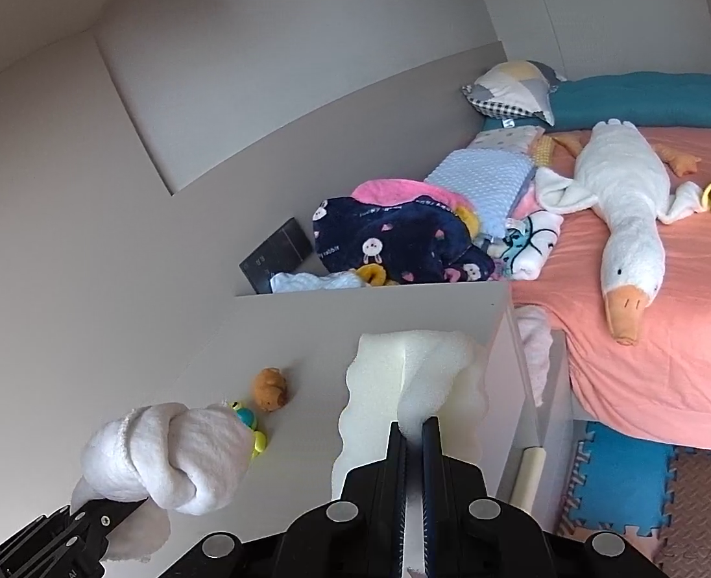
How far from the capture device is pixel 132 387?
0.55 metres

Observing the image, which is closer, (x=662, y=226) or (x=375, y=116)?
(x=662, y=226)

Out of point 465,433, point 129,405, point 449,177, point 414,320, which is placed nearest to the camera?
point 465,433

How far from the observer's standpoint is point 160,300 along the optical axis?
0.60m

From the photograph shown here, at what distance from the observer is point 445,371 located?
0.13 meters

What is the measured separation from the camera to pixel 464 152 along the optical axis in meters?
1.16

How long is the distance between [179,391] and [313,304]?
234 millimetres

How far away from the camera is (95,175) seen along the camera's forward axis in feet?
1.64

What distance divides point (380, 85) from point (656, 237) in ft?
2.86

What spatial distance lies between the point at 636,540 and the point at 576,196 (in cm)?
86.8

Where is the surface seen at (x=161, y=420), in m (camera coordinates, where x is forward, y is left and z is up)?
(0.146, 0.083, -0.052)

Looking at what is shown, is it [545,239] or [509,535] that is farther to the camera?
[545,239]

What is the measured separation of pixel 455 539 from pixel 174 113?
739mm

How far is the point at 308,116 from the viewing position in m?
0.87

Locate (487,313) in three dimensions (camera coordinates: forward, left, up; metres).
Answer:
(0.375, -0.129, -0.022)

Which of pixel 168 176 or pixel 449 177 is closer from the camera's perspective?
pixel 168 176

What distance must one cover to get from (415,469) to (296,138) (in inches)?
33.33

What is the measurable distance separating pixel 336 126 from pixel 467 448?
953 mm

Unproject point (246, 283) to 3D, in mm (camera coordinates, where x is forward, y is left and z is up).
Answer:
(737, 206, 14)

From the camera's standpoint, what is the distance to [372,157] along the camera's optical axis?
41.83 inches

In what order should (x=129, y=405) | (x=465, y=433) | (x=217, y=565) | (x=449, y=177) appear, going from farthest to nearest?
(x=449, y=177) → (x=129, y=405) → (x=465, y=433) → (x=217, y=565)

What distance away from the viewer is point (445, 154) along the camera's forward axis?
1.43m

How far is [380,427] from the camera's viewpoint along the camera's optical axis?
126 millimetres
